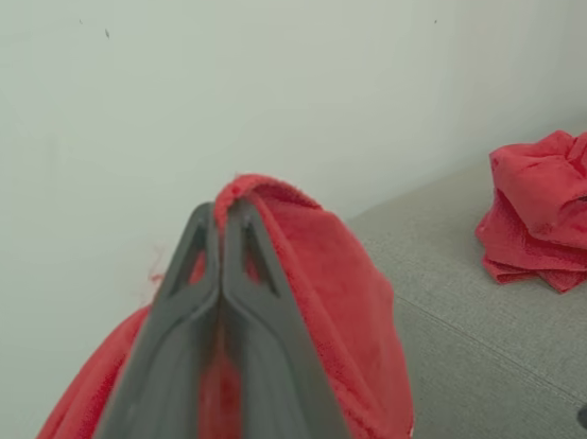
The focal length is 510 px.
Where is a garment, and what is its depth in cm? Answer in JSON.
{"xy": [571, 225], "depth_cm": 47.0}
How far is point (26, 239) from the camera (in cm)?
58.2
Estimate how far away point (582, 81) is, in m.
1.129
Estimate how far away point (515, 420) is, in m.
0.427
